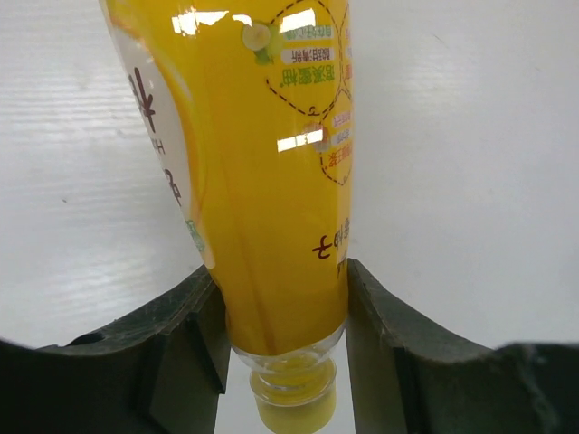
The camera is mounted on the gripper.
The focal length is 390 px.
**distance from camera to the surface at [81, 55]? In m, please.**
I'd say 0.179 m.

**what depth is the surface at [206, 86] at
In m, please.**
Roughly 0.085 m from the viewpoint.

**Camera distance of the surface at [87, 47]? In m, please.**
0.179 m from the camera.

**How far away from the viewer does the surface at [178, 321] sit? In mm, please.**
Close to 85 mm.

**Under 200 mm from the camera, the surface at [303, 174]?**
Yes.

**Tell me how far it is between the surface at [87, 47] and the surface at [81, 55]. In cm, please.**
About 0.4 cm apart.

